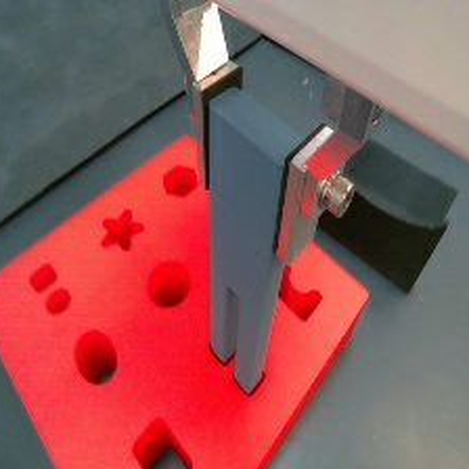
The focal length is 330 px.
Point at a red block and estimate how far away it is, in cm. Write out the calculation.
Pixel: (153, 390)
Edges: (80, 212), (265, 463)
Span in the image = √((265 − 80)² + (463 − 212)²) = 312 px
Real span ≈ 22.7 cm
Depth = focal length × real span ÷ span in the image = 330 × 22.7 ÷ 312 = 24.0 cm
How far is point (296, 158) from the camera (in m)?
0.109
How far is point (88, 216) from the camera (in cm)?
30.0
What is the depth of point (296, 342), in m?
0.245
